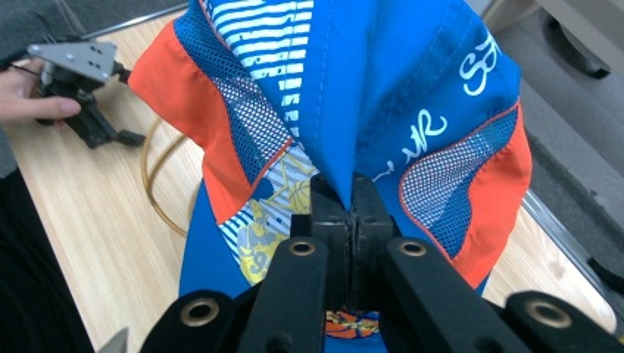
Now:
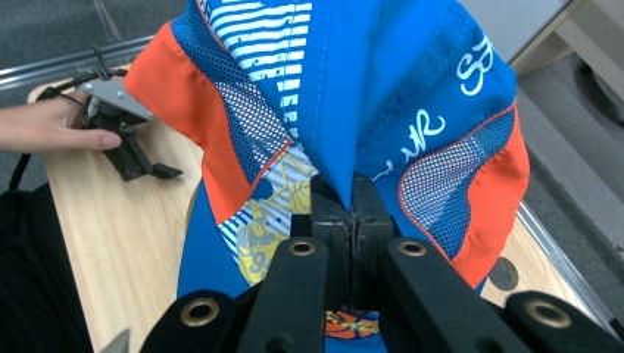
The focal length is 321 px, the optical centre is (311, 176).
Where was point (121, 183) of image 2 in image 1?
[87, 151]
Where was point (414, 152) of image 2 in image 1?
moved
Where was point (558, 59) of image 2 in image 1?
[527, 15]
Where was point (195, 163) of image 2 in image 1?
[162, 133]
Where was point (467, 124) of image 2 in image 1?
moved
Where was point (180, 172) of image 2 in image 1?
[145, 138]
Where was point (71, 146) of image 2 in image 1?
[30, 115]
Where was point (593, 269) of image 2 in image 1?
[570, 214]
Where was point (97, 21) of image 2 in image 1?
[58, 14]
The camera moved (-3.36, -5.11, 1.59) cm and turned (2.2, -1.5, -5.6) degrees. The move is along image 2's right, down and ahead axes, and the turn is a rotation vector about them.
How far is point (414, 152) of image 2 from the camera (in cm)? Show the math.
In image 1: it moved, so can't triangulate
Depth ≈ 12.0 cm
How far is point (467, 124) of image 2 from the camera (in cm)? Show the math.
In image 1: it moved, so can't triangulate
Depth ≈ 12.5 cm
